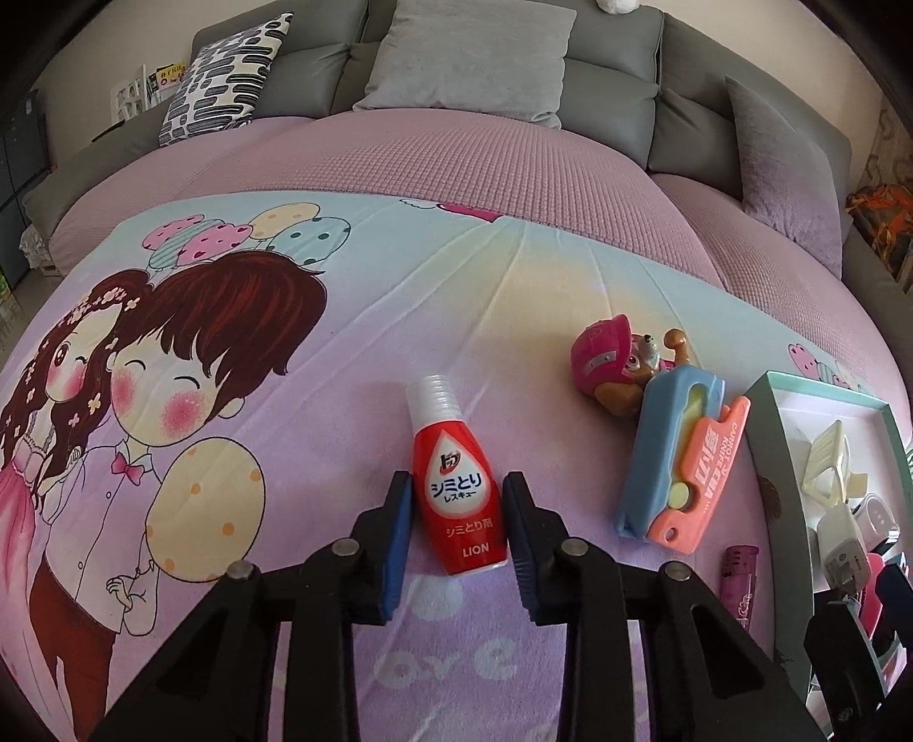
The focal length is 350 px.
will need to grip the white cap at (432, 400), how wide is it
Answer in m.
Close to 0.018m.

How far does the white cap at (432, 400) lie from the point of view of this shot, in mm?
129mm, roughly.

